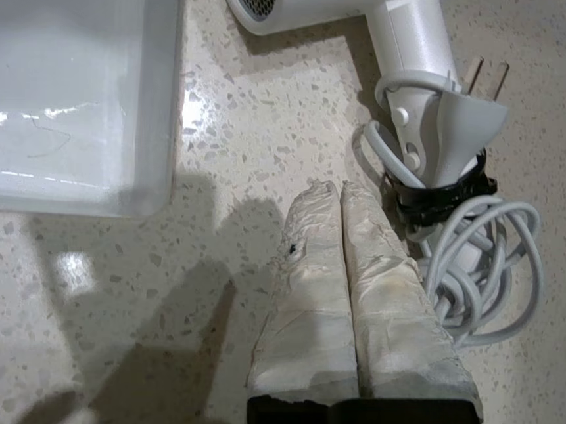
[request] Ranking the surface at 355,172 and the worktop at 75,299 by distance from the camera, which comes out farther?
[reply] the surface at 355,172
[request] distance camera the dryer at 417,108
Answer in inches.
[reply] 7.5 inches
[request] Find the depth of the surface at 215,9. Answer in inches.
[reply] 7.8 inches
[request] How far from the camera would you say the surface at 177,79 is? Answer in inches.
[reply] 7.5 inches
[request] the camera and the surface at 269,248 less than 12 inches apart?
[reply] yes
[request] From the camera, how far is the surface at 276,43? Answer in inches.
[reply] 8.2 inches
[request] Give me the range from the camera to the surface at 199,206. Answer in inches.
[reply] 7.5 inches
